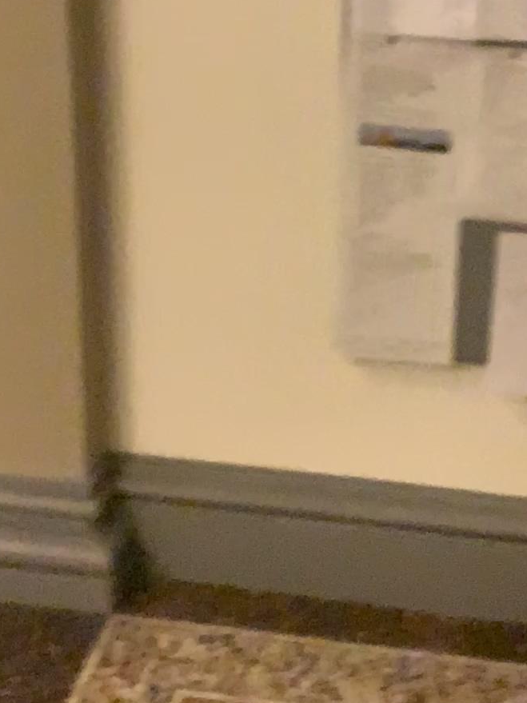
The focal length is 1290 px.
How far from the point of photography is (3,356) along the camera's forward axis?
234 cm

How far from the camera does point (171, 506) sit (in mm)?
2469

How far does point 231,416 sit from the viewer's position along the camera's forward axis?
241 cm

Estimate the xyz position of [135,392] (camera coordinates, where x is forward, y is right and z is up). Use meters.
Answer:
(2.43, -0.23, -0.07)

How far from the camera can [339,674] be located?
2.26 metres

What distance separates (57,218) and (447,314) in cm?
68

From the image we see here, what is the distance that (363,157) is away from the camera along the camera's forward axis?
84.1 inches

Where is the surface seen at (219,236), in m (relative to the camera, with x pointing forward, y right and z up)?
(2.27, -0.08, 0.20)

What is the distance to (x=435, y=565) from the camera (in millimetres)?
2412

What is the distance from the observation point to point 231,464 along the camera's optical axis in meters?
2.44

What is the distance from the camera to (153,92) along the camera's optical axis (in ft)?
7.15

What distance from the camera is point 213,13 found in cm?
210

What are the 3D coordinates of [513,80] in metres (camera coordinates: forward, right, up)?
(2.01, 0.40, 0.43)
